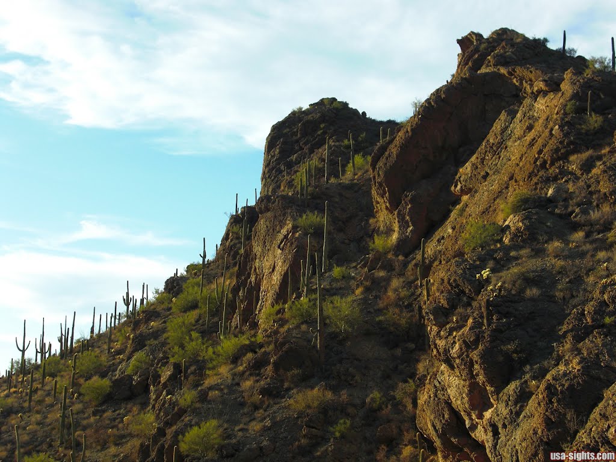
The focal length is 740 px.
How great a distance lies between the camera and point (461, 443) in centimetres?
2169

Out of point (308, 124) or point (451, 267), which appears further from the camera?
point (308, 124)

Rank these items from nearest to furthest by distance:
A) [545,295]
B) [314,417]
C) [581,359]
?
[581,359], [545,295], [314,417]

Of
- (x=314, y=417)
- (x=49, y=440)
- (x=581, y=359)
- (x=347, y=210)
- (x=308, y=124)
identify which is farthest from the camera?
(x=308, y=124)

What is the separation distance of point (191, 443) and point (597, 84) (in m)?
21.6

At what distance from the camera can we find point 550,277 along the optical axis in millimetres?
22391

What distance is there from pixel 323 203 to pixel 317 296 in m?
11.0

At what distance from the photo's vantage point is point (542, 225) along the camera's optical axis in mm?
25219

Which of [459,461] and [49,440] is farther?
[49,440]

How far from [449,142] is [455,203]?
4.05 m

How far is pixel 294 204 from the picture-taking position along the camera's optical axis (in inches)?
1654

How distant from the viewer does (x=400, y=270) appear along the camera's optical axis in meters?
33.8

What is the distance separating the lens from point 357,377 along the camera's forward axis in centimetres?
2905

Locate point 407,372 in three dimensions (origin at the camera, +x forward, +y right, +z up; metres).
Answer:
(28.95, 3.89, -5.51)

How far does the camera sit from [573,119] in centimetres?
2914

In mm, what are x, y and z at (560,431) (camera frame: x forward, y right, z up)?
(17078, 5830, -4624)

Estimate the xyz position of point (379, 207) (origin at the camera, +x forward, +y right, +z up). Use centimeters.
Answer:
(3966, 381, 127)

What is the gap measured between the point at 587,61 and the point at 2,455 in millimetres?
34857

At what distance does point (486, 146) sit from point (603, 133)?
6.84m

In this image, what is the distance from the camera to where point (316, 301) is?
33.7m

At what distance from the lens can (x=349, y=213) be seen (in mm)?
41719

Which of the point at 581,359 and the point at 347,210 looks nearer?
the point at 581,359

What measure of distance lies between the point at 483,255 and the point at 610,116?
30.9ft
